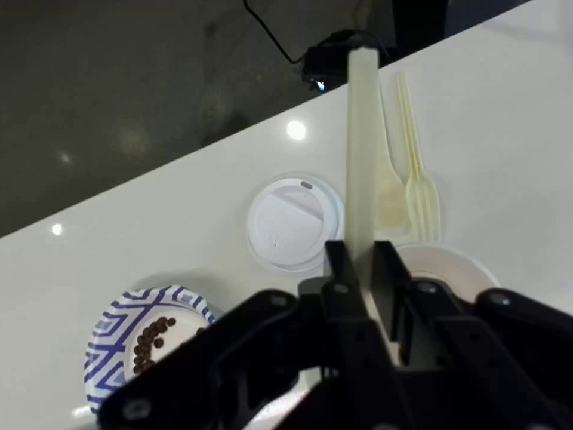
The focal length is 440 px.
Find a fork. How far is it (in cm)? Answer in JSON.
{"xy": [423, 206], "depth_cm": 35.0}
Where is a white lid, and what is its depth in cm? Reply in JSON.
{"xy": [295, 209], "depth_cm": 37.5}
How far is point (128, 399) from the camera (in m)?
0.09
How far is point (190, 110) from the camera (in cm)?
143.6
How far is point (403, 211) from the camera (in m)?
0.36
